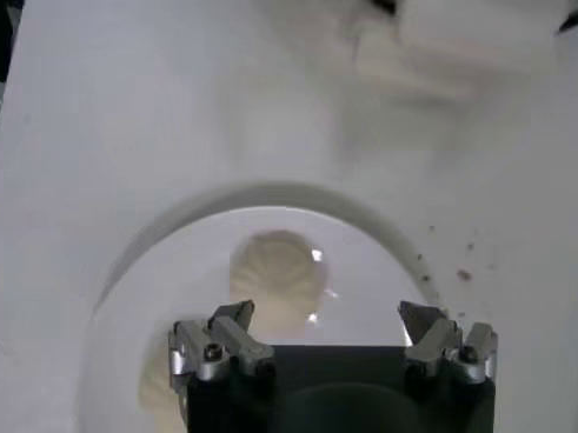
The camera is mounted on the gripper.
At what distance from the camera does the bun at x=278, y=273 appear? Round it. 0.34 metres.
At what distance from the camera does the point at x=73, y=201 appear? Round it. 0.34 metres.
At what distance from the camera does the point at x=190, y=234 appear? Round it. 0.32 metres.
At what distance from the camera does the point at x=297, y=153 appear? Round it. 0.35 metres.
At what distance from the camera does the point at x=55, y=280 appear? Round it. 0.33 metres.
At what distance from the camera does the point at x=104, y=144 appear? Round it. 0.34 metres.
